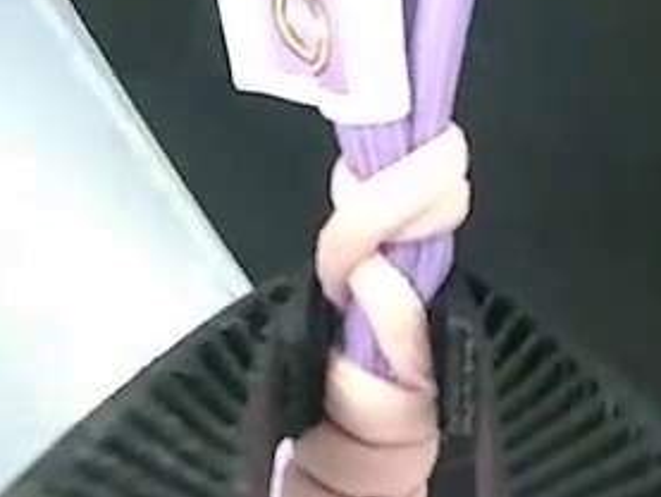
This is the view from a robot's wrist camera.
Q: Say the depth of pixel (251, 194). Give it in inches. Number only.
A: 9.1
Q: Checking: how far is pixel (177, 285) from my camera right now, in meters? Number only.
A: 0.231
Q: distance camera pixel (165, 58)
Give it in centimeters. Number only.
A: 22.8
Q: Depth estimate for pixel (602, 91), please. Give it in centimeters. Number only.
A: 23.9
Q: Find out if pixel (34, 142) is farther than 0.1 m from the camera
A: Yes.
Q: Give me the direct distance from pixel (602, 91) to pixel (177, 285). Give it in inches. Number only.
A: 4.0
